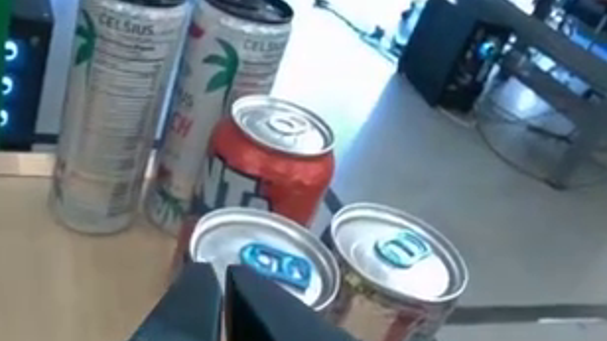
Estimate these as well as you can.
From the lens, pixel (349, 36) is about 4.1m away.
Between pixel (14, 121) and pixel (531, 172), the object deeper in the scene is pixel (531, 172).
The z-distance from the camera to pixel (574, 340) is 2.2m.
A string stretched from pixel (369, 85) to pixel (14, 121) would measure 2.1m.
